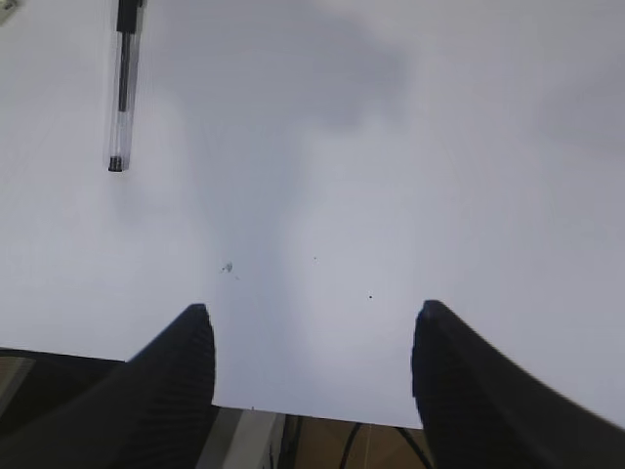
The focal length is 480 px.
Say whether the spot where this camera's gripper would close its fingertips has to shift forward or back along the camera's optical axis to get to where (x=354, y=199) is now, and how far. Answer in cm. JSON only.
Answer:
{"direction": "forward", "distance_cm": 18.0}

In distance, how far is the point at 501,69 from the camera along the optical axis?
0.285 meters

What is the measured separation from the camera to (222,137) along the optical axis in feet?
0.980

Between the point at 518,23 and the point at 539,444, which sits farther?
the point at 518,23

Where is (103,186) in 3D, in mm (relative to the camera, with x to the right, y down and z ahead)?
(-135, -19, 307)

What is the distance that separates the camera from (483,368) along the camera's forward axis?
0.085 metres

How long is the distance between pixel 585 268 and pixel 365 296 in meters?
0.138

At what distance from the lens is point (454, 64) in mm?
285

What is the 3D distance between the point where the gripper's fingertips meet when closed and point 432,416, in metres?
0.036

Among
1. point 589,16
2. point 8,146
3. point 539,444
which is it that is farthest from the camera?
point 8,146

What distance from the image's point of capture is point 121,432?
0.067m

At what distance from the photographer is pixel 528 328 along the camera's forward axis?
0.311 m

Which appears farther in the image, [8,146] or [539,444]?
[8,146]

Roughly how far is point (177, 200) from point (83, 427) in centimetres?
24.8

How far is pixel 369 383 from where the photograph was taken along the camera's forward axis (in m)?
0.322

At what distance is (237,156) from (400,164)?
102 millimetres

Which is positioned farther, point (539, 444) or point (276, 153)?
point (276, 153)

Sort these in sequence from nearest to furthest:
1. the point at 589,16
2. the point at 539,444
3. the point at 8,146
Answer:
the point at 539,444 < the point at 589,16 < the point at 8,146

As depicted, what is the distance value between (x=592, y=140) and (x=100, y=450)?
1.009 feet

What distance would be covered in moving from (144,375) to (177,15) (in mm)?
257

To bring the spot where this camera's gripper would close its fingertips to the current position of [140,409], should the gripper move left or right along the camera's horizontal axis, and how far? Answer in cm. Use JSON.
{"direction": "left", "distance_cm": 2.5}

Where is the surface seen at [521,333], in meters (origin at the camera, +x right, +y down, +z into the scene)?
(0.134, 0.076, 0.312)

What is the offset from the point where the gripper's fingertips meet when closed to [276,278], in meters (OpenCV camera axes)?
(-0.024, 0.015, 0.192)

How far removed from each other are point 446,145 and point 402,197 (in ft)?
0.136

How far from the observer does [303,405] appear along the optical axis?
1.074 feet

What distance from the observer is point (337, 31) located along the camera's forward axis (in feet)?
0.936

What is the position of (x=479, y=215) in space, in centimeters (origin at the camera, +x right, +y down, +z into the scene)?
(10.2, -0.1, 30.0)
